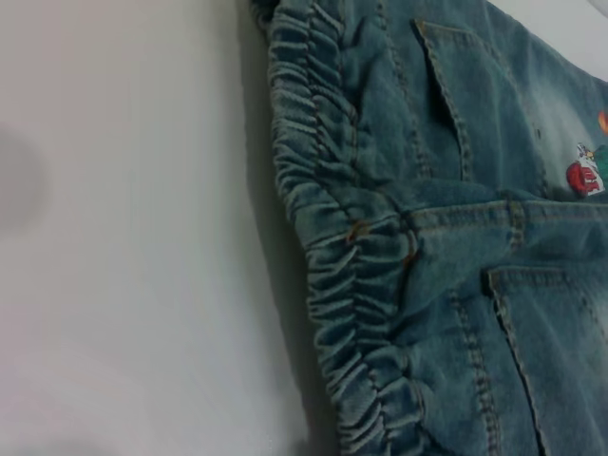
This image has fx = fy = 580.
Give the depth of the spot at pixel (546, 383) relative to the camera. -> Depth: 302 mm.
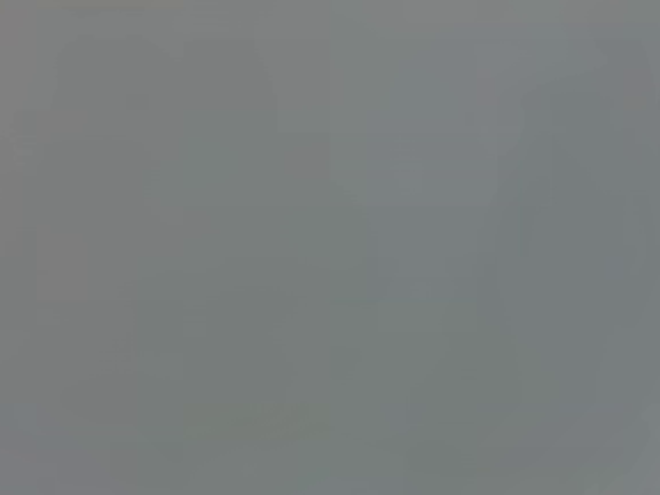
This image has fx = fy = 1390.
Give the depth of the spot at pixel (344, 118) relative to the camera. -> Depth: 370 mm.
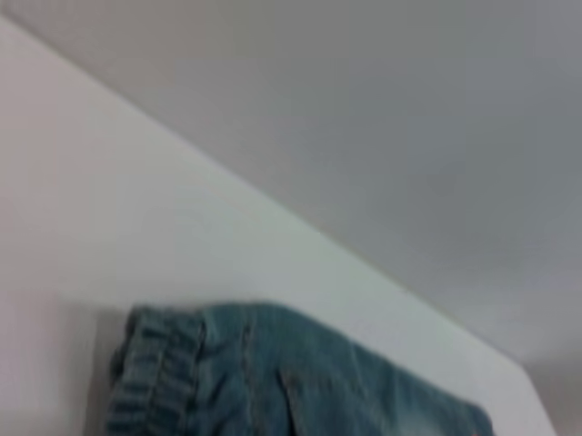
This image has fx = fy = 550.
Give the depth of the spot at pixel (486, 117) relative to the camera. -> Depth: 431 mm.
